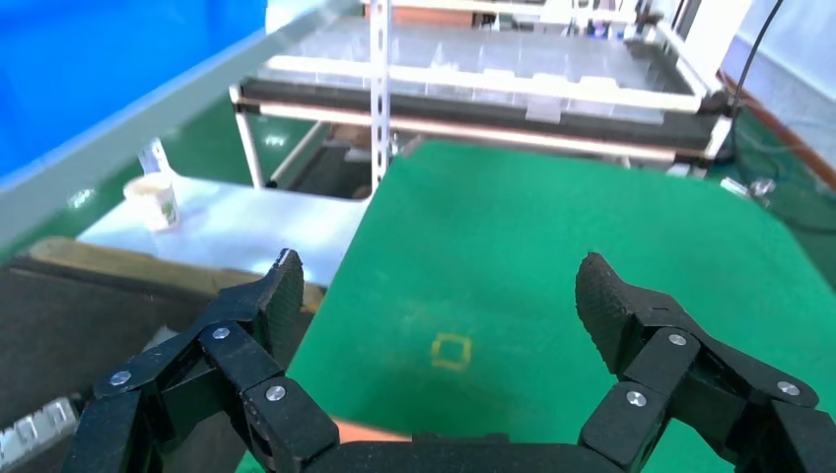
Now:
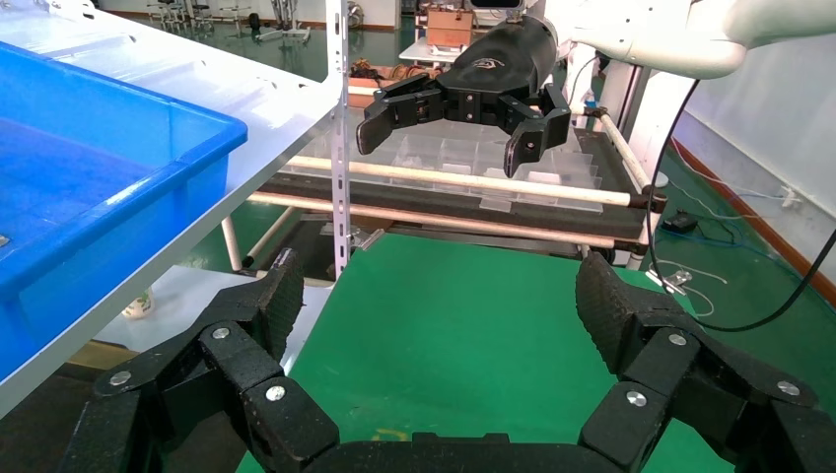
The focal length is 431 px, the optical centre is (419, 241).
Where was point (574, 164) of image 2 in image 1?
[628, 71]
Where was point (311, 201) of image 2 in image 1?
[340, 112]
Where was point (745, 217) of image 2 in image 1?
[794, 148]
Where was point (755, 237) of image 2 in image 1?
[802, 170]
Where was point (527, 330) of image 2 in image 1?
[594, 237]
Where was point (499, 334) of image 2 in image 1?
[562, 241]
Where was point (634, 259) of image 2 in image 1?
[694, 175]
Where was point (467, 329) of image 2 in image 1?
[526, 236]
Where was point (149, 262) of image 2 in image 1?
[179, 87]
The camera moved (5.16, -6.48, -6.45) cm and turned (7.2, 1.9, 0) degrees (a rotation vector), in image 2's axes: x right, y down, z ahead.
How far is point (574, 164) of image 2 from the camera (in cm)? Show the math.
Match in image 1: (628, 71)
Lens distortion: small
Without the rotation = (628, 71) rotated by (-7.2, -1.9, 0) degrees = (603, 133)
Disparity in y = 133 − 164 = -31 px
Pixels from centre = 133 − 241 = -108 px
Depth = (focal length × move down − pixels from centre × move ahead) ÷ disparity = (431 × (-6.48) − (-108) × (-6.45)) ÷ (-31) = (-2792.88 − 696.6) ÷ (-31) = -3489.48 ÷ (-31) = 112.6 cm
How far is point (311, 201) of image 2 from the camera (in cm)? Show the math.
Match in image 1: (340, 112)
Lens distortion: small
Without the rotation = (340, 112) rotated by (-7.2, -1.9, 0) degrees = (328, 169)
Disparity in y = 169 − 201 = -32 px
Pixels from centre = 169 − 241 = -72 px
Depth = (focal length × move down − pixels from centre × move ahead) ÷ disparity = (431 × (-6.48) − (-72) × (-6.45)) ÷ (-32) = (-2792.88 − 464.4) ÷ (-32) = -3257.28 ÷ (-32) = 101.8 cm
